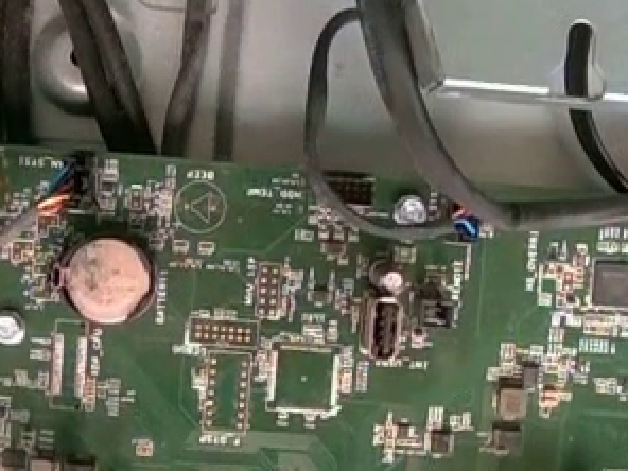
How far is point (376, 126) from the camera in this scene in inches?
8.60

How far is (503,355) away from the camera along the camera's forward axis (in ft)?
0.683

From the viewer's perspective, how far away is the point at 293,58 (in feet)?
0.715

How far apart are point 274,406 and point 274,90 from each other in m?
0.080

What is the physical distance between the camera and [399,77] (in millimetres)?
132

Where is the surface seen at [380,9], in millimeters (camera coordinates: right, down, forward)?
(10, -34, 129)

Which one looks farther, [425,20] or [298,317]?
[298,317]

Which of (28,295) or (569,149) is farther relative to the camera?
(569,149)

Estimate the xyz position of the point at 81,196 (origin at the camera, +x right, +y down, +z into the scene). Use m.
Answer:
(-0.052, -0.009, 0.186)

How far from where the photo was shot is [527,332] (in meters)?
0.209

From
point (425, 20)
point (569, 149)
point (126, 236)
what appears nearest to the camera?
point (425, 20)

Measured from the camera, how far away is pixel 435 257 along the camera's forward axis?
0.677ft

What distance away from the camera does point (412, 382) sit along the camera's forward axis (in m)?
0.207

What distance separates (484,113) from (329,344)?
0.072m

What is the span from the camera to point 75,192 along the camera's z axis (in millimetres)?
184

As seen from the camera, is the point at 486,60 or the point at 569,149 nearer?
the point at 486,60

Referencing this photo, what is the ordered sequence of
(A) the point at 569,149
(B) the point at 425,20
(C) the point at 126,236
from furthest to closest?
(A) the point at 569,149 → (C) the point at 126,236 → (B) the point at 425,20

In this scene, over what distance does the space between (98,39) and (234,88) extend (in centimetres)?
3.6

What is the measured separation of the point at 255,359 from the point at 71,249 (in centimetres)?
5.2

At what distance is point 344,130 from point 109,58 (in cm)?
6.2

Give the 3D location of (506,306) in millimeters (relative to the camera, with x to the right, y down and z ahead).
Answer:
(47, 17, 208)

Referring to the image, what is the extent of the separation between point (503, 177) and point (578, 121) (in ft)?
0.074

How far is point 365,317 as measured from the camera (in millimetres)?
205
